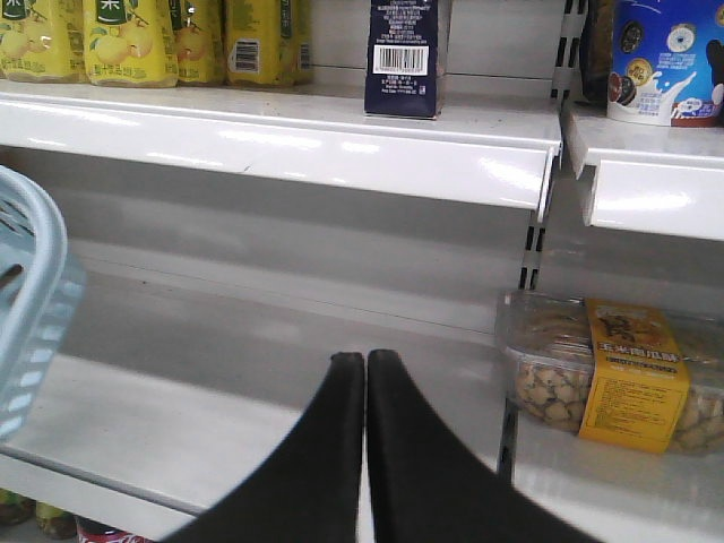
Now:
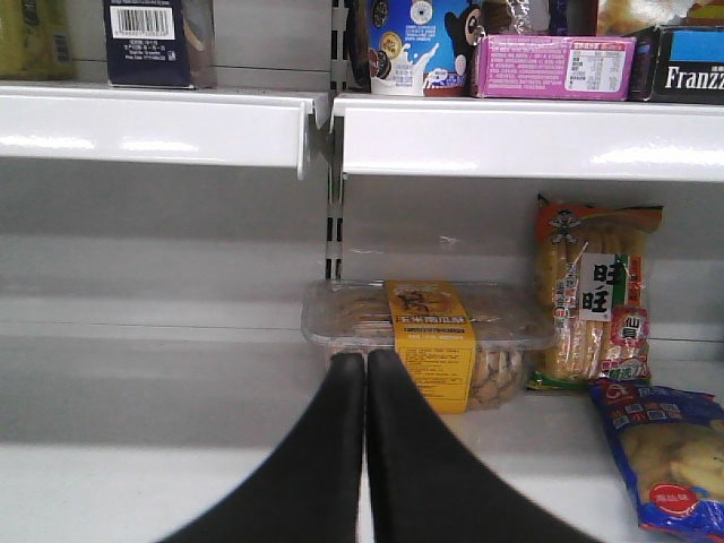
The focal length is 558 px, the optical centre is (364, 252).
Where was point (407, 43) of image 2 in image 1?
[659, 71]
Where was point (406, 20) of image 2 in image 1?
[661, 48]
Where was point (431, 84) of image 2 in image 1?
[681, 114]
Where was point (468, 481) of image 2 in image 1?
on the gripper
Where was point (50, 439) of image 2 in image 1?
[266, 399]
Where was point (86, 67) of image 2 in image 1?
[322, 72]
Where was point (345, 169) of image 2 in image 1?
[593, 222]
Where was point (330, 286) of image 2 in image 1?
[525, 297]
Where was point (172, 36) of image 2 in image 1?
[425, 72]
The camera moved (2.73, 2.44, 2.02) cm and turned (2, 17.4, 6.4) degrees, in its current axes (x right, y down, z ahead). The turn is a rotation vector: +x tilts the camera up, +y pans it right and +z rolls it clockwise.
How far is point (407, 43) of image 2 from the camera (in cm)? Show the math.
Same point in image 1: (659, 71)
Lens distortion: small
Without the rotation = (659, 71) rotated by (-2, -17.4, -6.4) degrees = (448, 89)
Parallax in y = 89 - 43 = 46 px
Pixels from centre = 89 - 252 = -163 px
Depth = (focal length × move down - pixels from centre × move ahead) / parallax = (558 × 2.44 - (-163) × 2.02) / 46 = (1361.52 - (-329.26)) / 46 = 1690.78 / 46 = 36.8 cm
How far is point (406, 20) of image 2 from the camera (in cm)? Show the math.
Same point in image 1: (661, 48)
Lens distortion: small
Without the rotation = (661, 48) rotated by (-2, -17.4, -6.4) degrees = (447, 69)
Parallax in y = 69 - 20 = 49 px
Pixels from centre = 69 - 252 = -183 px
Depth = (focal length × move down - pixels from centre × move ahead) / parallax = (558 × 2.44 - (-183) × 2.02) / 49 = (1361.52 - (-369.66)) / 49 = 1731.18 / 49 = 35.3 cm
